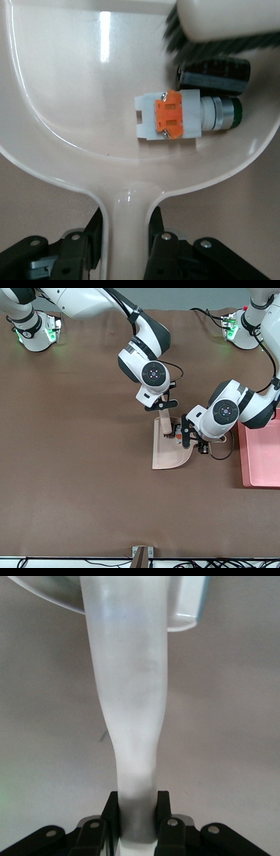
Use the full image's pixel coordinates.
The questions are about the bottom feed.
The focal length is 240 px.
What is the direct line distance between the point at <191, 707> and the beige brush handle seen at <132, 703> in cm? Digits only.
11.4
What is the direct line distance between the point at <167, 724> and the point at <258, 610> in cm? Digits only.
13.0
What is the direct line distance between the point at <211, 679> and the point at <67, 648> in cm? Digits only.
13.7
